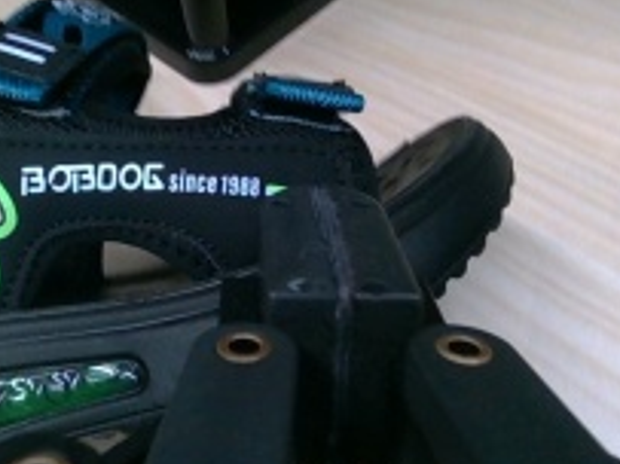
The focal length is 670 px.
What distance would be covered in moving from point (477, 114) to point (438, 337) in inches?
6.88

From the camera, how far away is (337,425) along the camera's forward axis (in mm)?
81

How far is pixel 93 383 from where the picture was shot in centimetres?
10.3

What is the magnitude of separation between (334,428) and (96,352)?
0.044m

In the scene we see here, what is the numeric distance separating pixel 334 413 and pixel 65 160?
0.279 feet

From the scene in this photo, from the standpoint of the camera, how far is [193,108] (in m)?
0.238

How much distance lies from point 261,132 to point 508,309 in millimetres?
100

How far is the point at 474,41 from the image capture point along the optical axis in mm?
255

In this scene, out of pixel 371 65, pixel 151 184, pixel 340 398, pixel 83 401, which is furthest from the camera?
pixel 371 65

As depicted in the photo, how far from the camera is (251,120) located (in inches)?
5.44

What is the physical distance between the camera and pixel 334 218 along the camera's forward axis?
9.6 centimetres

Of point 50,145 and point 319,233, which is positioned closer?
point 319,233

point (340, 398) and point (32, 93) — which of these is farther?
point (32, 93)

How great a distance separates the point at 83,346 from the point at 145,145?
42 mm

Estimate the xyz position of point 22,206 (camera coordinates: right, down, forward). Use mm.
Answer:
(-61, -5, 135)

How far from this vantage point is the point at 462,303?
199 millimetres

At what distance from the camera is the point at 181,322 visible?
0.108 m

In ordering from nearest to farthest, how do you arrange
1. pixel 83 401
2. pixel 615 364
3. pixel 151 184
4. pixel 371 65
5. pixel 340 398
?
pixel 340 398 → pixel 83 401 → pixel 151 184 → pixel 615 364 → pixel 371 65

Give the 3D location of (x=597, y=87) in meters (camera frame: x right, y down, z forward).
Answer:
(0.101, -0.052, 0.242)

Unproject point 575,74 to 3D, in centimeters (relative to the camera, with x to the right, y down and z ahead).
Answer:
(9.5, -5.7, 24.6)

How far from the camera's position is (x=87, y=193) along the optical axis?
0.130 metres

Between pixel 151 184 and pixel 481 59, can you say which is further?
pixel 481 59
